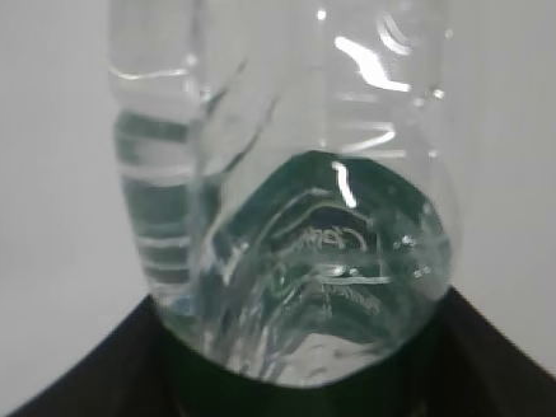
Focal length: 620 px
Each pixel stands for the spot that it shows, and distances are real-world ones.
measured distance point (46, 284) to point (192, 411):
25.6 cm
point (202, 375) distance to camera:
10.2 cm
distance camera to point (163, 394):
10.1 cm
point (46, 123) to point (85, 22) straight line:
6.0 cm
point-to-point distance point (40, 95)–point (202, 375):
24.6 cm
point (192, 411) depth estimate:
10.4 cm
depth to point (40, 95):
30.9 cm
